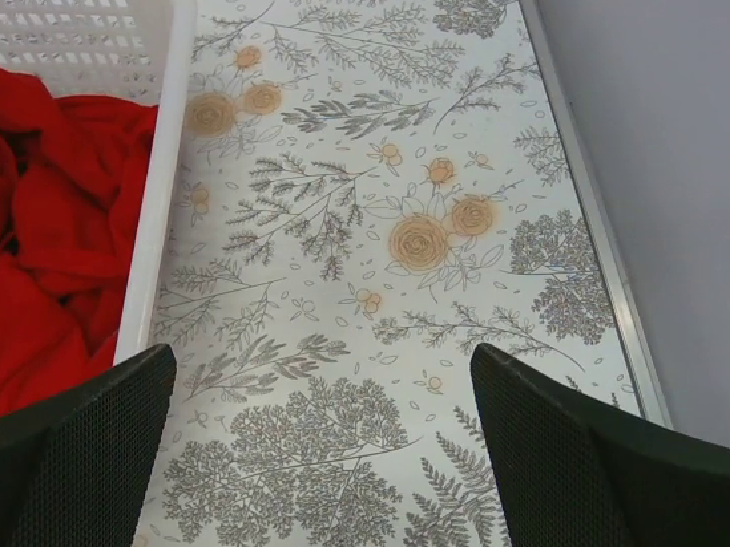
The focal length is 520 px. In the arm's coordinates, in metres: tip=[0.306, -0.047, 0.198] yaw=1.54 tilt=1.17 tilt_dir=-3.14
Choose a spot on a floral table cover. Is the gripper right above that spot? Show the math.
Floral table cover: at (376, 217)
Going straight down, the gripper lands at: (346, 405)
Error right in the image ≈ 0.021 m
Error up in the image ≈ 0.126 m
Image right, in the arm's axes = (cos(yaw), sin(yaw)) = (cos(1.54), sin(1.54)) = (0.031, 1.000)
Image up, in the arm's axes = (-sin(yaw), cos(yaw)) = (-1.000, 0.031)
Move = error right × image right + error up × image up = 0.021 × (0.031, 1.000) + 0.126 × (-1.000, 0.031) = (-0.125, 0.025) m
Goal = tip + move = (0.306, -0.047) + (-0.125, 0.025) = (0.181, -0.022) m
Length of the move = √((-0.125)² + 0.025²) = 0.127 m
Lined up (within 0.02 m)? 0.127 ≥ 0.02, so no
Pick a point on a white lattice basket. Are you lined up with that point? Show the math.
White lattice basket: at (108, 29)
Going straight down, the gripper lands at: (346, 405)
Error right in the image ≈ -0.148 m
Error up in the image ≈ 0.227 m
Image right, in the arm's axes = (cos(yaw), sin(yaw)) = (cos(1.54), sin(1.54)) = (0.031, 1.000)
Image up, in the arm's axes = (-sin(yaw), cos(yaw)) = (-1.000, 0.031)
Move = error right × image right + error up × image up = -0.148 × (0.031, 1.000) + 0.227 × (-1.000, 0.031) = (-0.232, -0.141) m
Goal = tip + move = (0.306, -0.047) + (-0.232, -0.141) = (0.074, -0.188) m
Length of the move = √((-0.232)² + (-0.141)²) = 0.271 m
Lined up (within 0.02 m)? 0.271 ≥ 0.02, so no
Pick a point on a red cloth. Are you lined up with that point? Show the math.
Red cloth: at (8, 325)
Going straight down, the gripper lands at: (346, 405)
Error right in the image ≈ -0.188 m
Error up in the image ≈ 0.037 m
Image right, in the arm's axes = (cos(yaw), sin(yaw)) = (cos(1.54), sin(1.54)) = (0.031, 1.000)
Image up, in the arm's axes = (-sin(yaw), cos(yaw)) = (-1.000, 0.031)
Move = error right × image right + error up × image up = -0.188 × (0.031, 1.000) + 0.037 × (-1.000, 0.031) = (-0.043, -0.187) m
Goal = tip + move = (0.306, -0.047) + (-0.043, -0.187) = (0.263, -0.234) m
Length of the move = √((-0.043)² + (-0.187)²) = 0.192 m
Lined up (within 0.02 m)? 0.192 ≥ 0.02, so no
